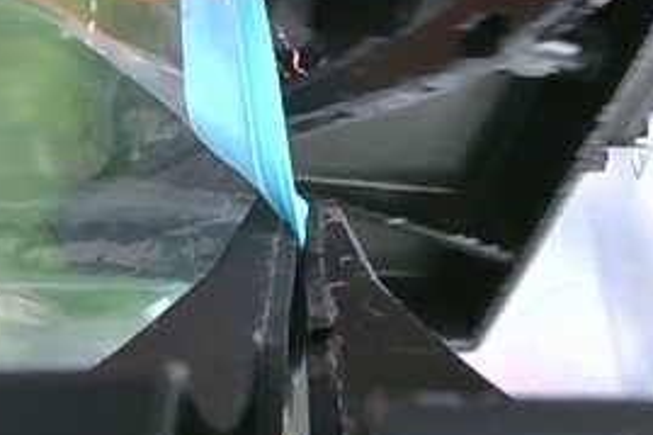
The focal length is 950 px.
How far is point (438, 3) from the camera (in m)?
0.212
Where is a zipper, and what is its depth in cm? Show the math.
Location: (236, 35)
Endpoints: (181, 52), (269, 34)
Span in the image = √((269 − 181)² + (52 − 34)²) = 90 px
Real span ≈ 1.4 cm
Depth = focal length × real span / span in the image = 950 × 1.4 / 90 = 14.8 cm
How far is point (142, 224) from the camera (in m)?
0.146
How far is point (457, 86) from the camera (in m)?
0.155
